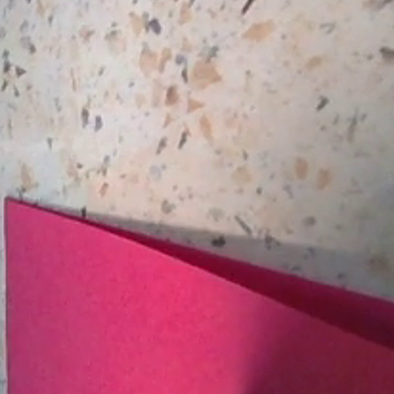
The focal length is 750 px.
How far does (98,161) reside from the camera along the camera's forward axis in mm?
112

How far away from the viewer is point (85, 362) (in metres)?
0.12

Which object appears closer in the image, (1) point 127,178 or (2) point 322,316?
(2) point 322,316

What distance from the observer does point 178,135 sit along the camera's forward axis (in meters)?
0.10

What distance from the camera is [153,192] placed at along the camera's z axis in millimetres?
104

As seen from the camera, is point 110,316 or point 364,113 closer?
point 364,113

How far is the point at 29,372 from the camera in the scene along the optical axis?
13.1 centimetres

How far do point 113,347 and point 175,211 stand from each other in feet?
0.08

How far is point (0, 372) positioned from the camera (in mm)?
139

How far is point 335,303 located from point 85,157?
0.156ft

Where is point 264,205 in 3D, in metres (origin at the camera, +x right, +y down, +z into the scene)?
(0.008, 0.001, 0.090)

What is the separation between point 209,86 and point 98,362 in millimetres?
48

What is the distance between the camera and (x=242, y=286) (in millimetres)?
91

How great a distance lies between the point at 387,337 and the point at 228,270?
0.89 inches

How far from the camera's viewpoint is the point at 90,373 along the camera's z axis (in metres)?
0.12

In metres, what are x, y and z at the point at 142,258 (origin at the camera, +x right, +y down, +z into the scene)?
(-0.007, 0.009, 0.104)

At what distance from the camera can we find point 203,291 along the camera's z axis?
96 mm

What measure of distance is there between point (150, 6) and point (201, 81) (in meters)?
0.01

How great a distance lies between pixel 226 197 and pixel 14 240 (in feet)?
0.16

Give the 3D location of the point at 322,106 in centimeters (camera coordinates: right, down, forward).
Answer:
(1.4, -1.0, 8.2)

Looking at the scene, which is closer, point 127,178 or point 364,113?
point 364,113
